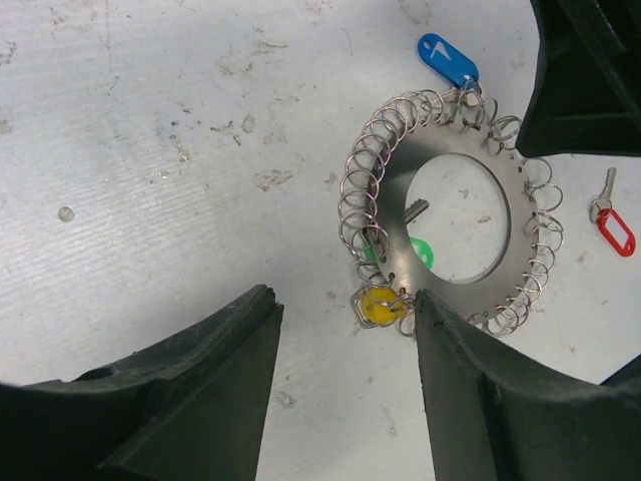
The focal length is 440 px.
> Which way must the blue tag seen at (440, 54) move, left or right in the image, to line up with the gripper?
left
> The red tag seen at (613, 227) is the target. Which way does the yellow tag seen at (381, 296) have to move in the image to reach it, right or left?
right
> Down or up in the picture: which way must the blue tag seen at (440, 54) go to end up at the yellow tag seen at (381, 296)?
down
